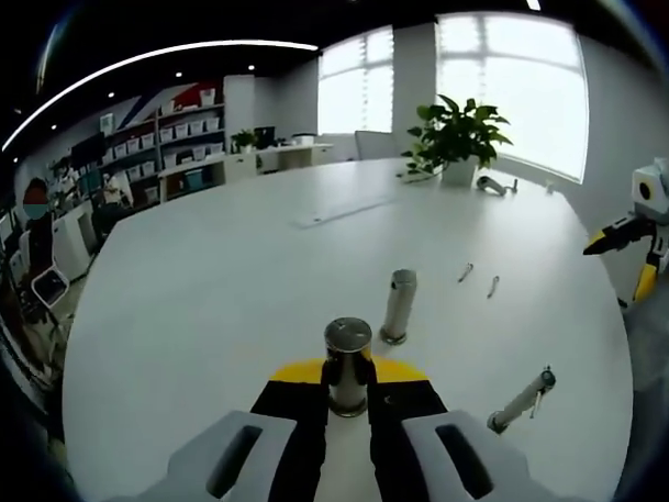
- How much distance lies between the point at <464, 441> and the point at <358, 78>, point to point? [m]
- 3.97m
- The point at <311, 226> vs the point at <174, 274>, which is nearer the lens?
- the point at <174, 274>
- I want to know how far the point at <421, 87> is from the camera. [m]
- Depth: 2.15m.
